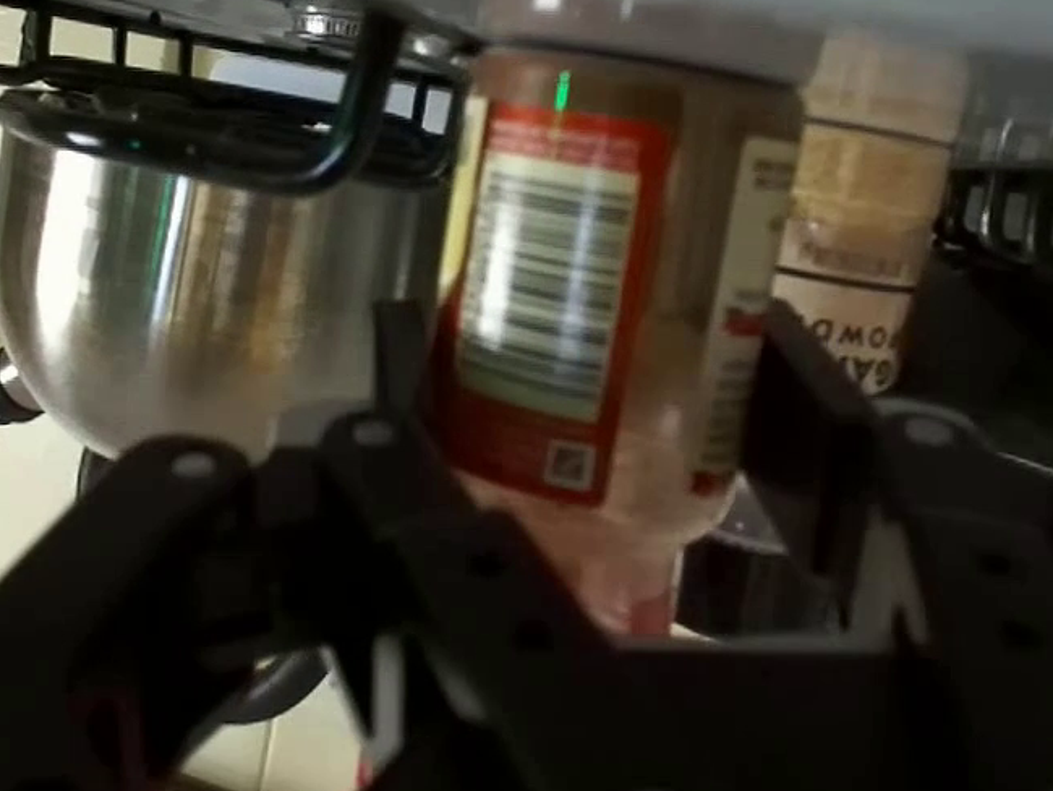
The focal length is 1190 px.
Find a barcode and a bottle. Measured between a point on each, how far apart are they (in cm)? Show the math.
Barcode: pixel (551, 229), depth ≈ 14.5 cm
Bottle: pixel (624, 193), depth ≈ 14.1 cm
Difference across the image ≈ 0.9 cm
Depth difference = 14.5 − 14.1 = 0.4 cm
Distance = √(difference across the image² + depth difference²) = √(0.9² + 0.4²) = 1.0 cm
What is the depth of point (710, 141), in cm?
13.9
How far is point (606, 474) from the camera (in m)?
0.144
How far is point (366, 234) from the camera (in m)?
0.391
